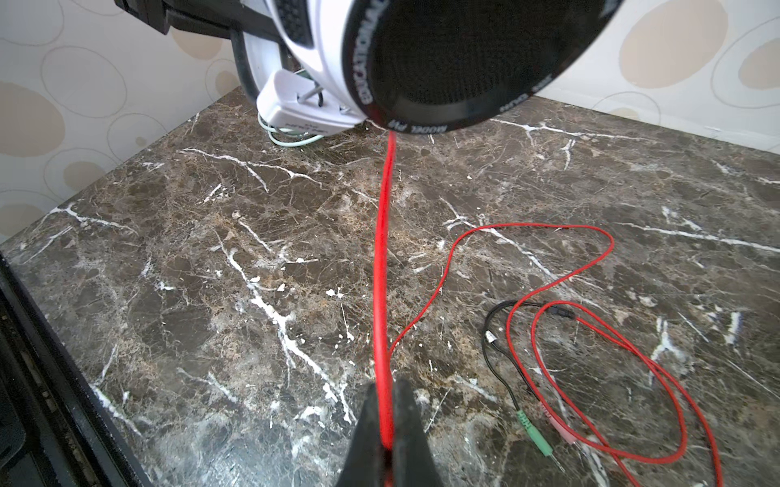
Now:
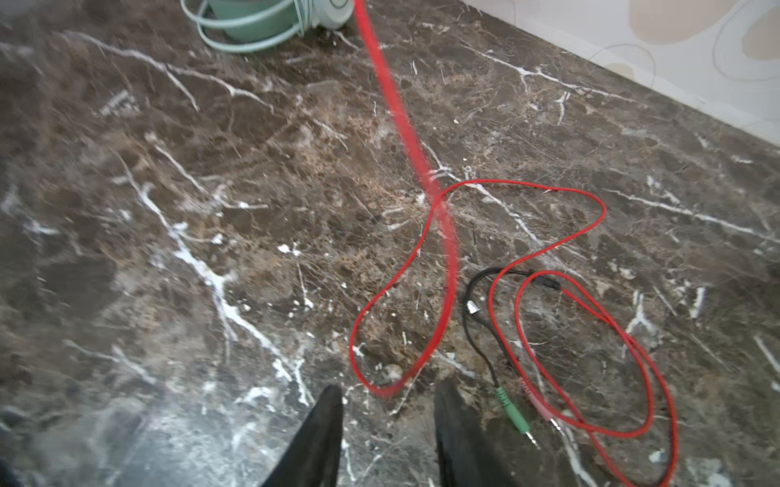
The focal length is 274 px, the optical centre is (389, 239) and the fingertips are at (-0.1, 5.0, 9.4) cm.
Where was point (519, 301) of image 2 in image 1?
[535, 330]
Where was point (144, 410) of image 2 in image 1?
[229, 423]
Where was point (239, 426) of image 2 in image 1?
[297, 439]
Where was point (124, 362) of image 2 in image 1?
[216, 385]
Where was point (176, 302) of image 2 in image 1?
[252, 338]
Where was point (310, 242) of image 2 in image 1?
[350, 286]
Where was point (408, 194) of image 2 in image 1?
[430, 242]
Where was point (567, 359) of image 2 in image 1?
[589, 385]
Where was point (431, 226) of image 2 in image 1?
[451, 267]
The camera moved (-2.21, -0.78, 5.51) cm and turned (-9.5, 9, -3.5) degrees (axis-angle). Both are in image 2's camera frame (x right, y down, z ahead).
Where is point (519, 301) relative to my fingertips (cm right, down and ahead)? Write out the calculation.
In image 1: (535, 330)
Lens distortion: small
Without the rotation = (535, 330) rotated by (9.5, -9, 3.5) degrees = (475, 284)
Shift in x = 475 - 519 = -44 px
Pixels from centre = 475 - 389 = 86 px
Depth = (focal length * move right - pixels from centre * move ahead) / shift = (274 * (-2.21) - 86 * 5.51) / (-44) = (-605.54 - 473.86) / (-44) = -1079.4 / (-44) = 24.5 cm
Right of the camera: about 11.6 cm
Down from the camera: about 5.2 cm
Offset = (right, down, depth) - fingertips = (11.6, 5.2, 24.5) - (-0.1, 5.0, 9.4) = (11.7, 0.2, 15.1) cm
Would closing now pinch that exact spot? no
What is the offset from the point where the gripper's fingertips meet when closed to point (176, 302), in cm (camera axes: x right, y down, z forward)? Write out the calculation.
In image 1: (252, 338)
Lens distortion: small
Without the rotation = (252, 338) rotated by (9.5, -9, 3.5) degrees = (196, 286)
Shift in x = 196 - 176 = 20 px
Pixels from centre = 196 - 389 = -193 px
Depth = (focal length * move right - pixels from centre * move ahead) / shift = (274 * (-2.21) - (-193) * 5.51) / 20 = (-605.54 - (-1063.43)) / 20 = 457.89 / 20 = 22.9 cm
Right of the camera: about -17.9 cm
Down from the camera: about 4.9 cm
Offset = (right, down, depth) - fingertips = (-17.9, 4.9, 22.9) - (-0.1, 5.0, 9.4) = (-17.8, -0.1, 13.5) cm
Would closing now pinch that exact spot? no
